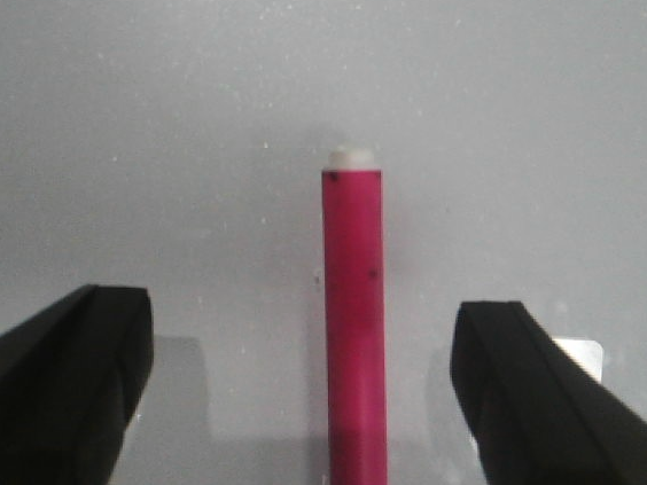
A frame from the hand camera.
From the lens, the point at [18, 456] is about 69 mm away.
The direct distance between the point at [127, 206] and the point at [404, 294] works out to 80 mm.
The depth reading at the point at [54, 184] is 151 mm.
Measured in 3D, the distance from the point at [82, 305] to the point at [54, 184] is 66 mm.
